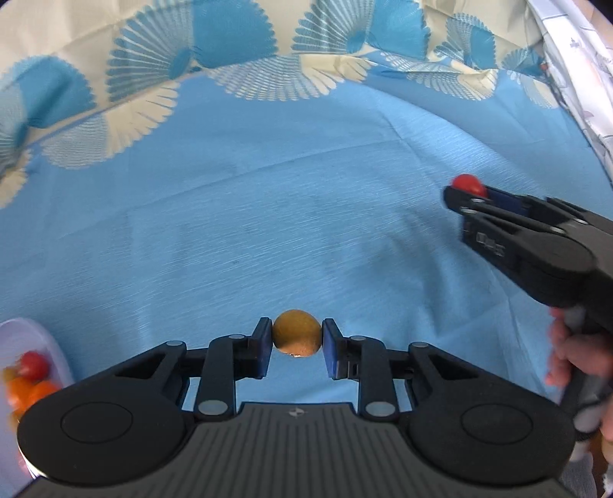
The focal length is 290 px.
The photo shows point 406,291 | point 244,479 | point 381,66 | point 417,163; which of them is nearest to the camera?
point 244,479

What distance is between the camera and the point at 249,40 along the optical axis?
34.3 cm

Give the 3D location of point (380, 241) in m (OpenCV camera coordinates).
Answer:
(0.071, -0.013, 0.243)

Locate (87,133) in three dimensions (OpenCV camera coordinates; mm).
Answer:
(-316, -184, 308)

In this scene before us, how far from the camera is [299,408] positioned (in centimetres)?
6.1

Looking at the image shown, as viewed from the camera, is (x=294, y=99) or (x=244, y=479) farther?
(x=294, y=99)

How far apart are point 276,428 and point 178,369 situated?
0.045 meters

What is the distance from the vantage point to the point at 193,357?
0.302ft

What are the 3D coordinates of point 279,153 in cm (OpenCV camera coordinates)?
(-2.1, -11.1, 29.1)

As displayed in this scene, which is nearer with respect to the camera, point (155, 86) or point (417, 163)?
point (417, 163)

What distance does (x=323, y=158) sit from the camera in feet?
0.943

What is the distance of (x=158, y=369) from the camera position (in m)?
0.074

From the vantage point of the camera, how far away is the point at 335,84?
1.116 feet

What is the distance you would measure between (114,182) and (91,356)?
19.7 cm

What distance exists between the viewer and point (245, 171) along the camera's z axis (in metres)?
0.279

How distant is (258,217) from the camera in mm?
254

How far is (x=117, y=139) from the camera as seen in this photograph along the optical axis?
309mm

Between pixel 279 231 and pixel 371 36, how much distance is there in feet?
1.363

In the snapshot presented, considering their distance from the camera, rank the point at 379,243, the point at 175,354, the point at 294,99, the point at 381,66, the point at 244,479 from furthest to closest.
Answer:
the point at 381,66 → the point at 294,99 → the point at 379,243 → the point at 175,354 → the point at 244,479

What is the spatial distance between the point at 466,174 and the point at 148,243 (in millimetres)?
290

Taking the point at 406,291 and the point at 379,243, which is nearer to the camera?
the point at 406,291

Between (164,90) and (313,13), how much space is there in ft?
0.864

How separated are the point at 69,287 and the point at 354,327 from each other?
274 millimetres
